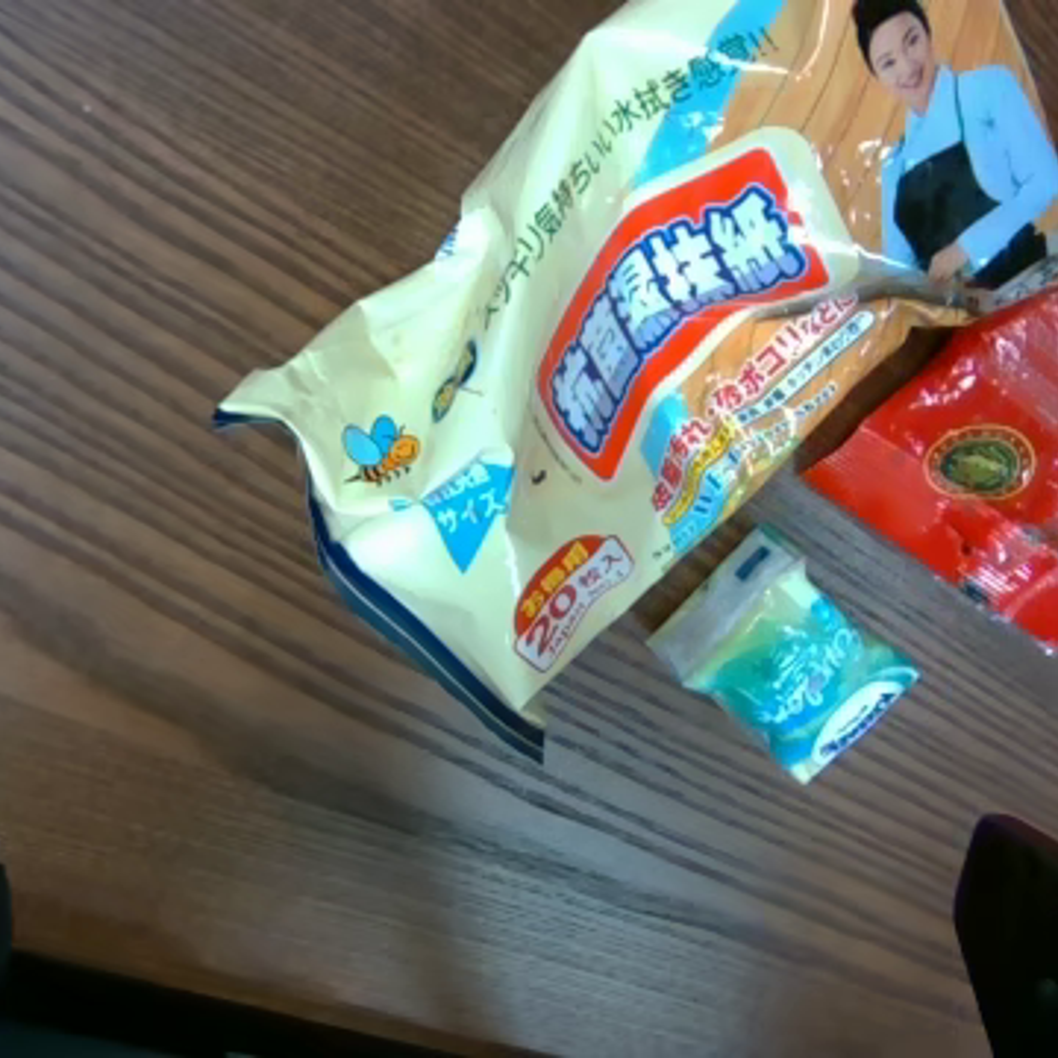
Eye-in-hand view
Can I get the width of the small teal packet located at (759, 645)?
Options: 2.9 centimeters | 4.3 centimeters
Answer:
4.3 centimeters
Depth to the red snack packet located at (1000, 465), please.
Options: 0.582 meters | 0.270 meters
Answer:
0.270 meters
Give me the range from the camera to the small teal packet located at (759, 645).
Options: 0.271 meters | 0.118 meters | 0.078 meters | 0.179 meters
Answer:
0.271 meters
